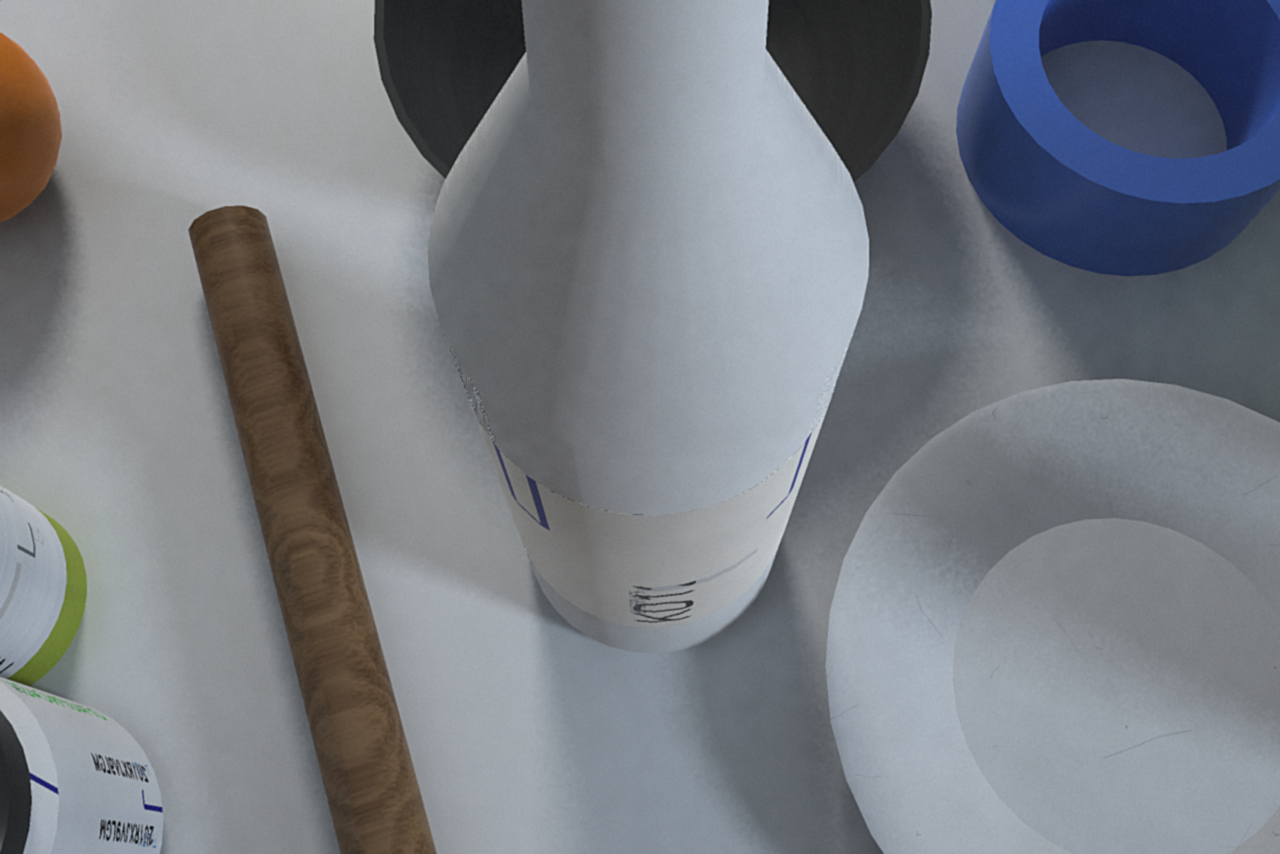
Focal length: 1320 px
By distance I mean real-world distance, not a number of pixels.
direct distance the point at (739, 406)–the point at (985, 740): 21 cm
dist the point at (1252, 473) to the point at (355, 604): 27 cm
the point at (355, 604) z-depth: 37 cm
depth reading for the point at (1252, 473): 39 cm
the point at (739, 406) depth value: 21 cm
